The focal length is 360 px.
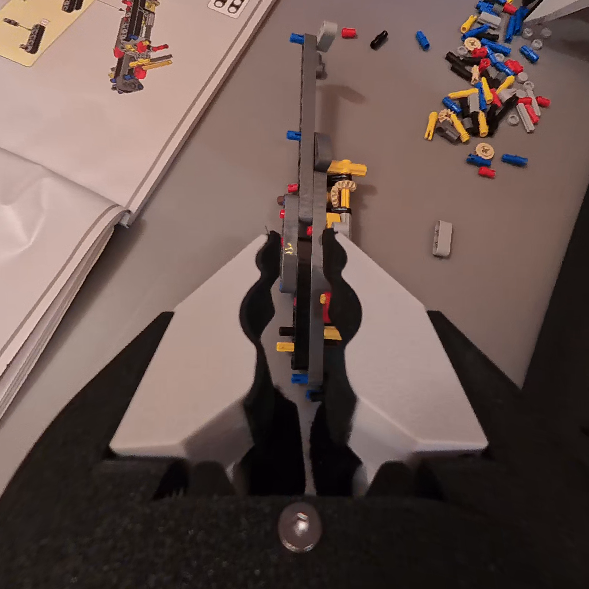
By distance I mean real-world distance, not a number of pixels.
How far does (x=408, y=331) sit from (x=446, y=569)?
5.1cm

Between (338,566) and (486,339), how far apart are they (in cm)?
19.3

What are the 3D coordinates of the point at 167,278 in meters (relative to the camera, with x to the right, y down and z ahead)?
(-0.072, -0.009, 0.205)

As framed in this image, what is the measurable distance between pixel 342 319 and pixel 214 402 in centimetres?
4.6

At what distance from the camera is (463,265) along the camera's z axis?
219 millimetres

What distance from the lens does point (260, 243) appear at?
12.5cm

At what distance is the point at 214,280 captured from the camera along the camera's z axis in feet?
0.359

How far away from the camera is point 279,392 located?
0.635 ft

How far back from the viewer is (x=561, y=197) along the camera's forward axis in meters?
0.235

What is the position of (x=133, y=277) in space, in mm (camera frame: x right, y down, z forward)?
(-90, -10, 204)

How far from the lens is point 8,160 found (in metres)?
0.202

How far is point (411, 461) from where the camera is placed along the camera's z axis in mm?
64

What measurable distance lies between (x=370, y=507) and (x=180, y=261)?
0.180m

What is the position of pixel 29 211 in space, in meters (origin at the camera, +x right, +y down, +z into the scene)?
(-0.143, -0.046, 0.196)

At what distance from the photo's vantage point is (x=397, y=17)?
0.869 ft

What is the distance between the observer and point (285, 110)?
23.8 cm
